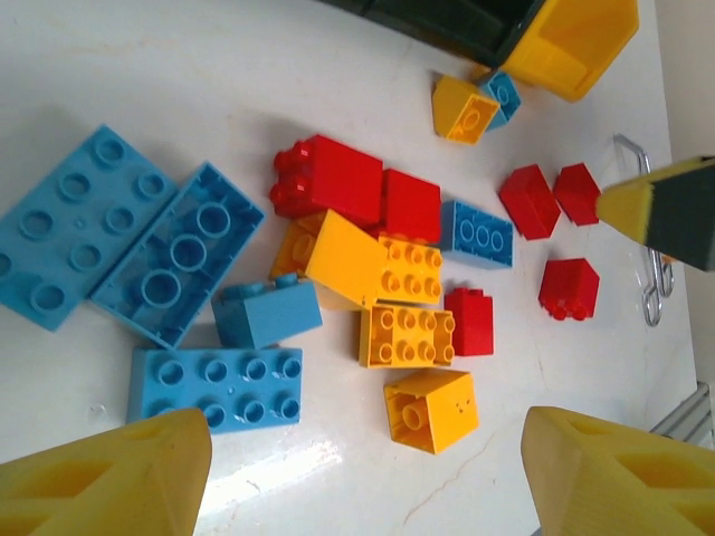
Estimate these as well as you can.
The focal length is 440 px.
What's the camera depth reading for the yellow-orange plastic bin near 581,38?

about 356 mm

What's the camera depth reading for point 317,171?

about 187 mm

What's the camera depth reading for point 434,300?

about 245 mm

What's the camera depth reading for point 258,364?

about 174 mm

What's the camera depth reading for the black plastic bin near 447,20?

about 252 mm

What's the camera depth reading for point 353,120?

about 244 mm

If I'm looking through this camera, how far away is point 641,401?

about 486 mm

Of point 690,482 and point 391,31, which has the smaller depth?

point 690,482

